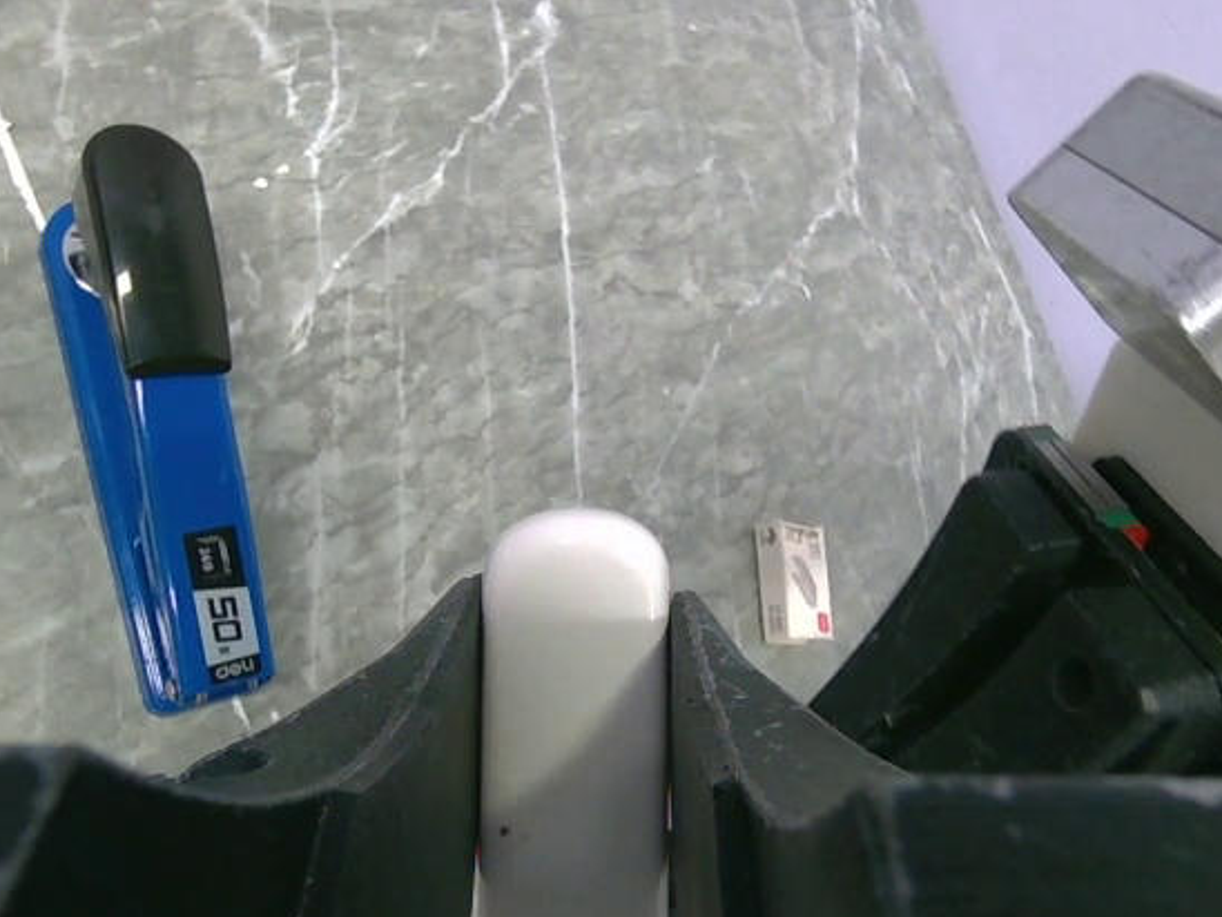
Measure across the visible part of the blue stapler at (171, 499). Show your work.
Real size ≈ 14.3 cm
Endpoints: (106, 129), (207, 700)
Size in pixels = √((207 - 106)² + (700 - 129)²) = 580 px
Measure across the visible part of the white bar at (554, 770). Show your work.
Real size ≈ 2.6 cm
Endpoints: (483, 770), (664, 771)
Size in pixels = √((664 - 483)² + (771 - 770)²) = 181 px
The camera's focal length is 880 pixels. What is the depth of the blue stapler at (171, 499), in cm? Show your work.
Depth = focal length · real size / size in pixels = 880 · 14.3 / 580 = 21.7 cm
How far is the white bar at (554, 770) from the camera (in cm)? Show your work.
Depth = focal length · real size / size in pixels = 880 · 2.6 / 181 = 12.6 cm
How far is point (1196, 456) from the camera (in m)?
0.130
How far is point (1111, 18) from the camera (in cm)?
57.8
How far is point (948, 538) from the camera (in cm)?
15.0
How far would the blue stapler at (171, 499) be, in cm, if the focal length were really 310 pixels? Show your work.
Depth = focal length · real size / size in pixels = 310 · 14.3 / 580 = 7.6 cm
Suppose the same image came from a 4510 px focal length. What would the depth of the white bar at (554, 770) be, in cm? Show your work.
Depth = focal length · real size / size in pixels = 4510 · 2.6 / 181 = 64.8 cm
